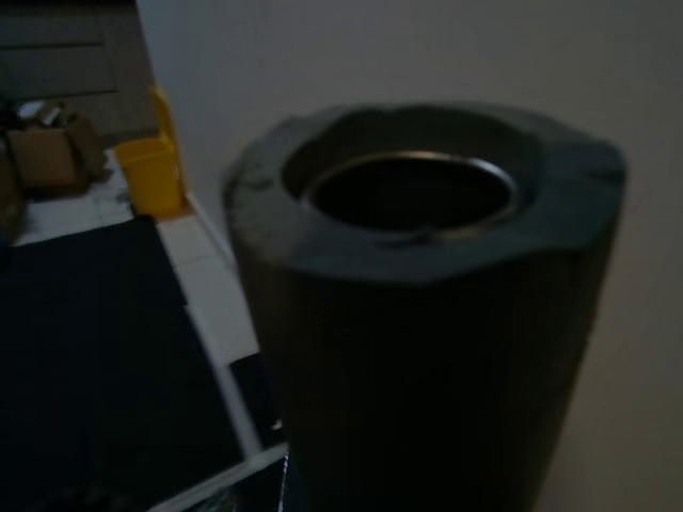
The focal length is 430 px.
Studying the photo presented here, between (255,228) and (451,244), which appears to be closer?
(451,244)

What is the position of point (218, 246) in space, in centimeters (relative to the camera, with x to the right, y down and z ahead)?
(-40.1, -2.0, 139.0)

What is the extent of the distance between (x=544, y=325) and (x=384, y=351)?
0.04 metres

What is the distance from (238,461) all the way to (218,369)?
24.7 centimetres

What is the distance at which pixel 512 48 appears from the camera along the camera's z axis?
0.31 m

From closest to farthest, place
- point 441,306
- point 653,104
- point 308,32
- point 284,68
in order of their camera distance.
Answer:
point 441,306
point 653,104
point 308,32
point 284,68

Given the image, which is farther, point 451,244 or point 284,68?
point 284,68

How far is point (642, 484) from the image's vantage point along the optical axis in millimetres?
324

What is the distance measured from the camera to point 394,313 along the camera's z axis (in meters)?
0.07

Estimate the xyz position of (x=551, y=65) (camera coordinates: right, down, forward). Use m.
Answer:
(0.141, -0.127, 0.294)

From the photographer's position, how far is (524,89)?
12.44 inches

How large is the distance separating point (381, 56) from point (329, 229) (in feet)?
1.35

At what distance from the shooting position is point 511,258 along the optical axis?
8.0cm

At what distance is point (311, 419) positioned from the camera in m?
0.08

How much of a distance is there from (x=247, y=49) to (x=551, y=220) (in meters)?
0.75

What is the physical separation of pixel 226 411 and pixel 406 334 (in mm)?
958

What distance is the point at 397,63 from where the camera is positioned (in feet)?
1.39

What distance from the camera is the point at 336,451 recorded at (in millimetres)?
84

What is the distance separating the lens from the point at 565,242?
0.09 meters

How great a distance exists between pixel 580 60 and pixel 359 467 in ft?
0.96

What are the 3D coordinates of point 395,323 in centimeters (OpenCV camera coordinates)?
(0.8, 1.1, 6.7)

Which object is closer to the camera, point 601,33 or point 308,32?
point 601,33

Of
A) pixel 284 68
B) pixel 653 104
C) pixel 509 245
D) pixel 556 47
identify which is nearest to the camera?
pixel 509 245
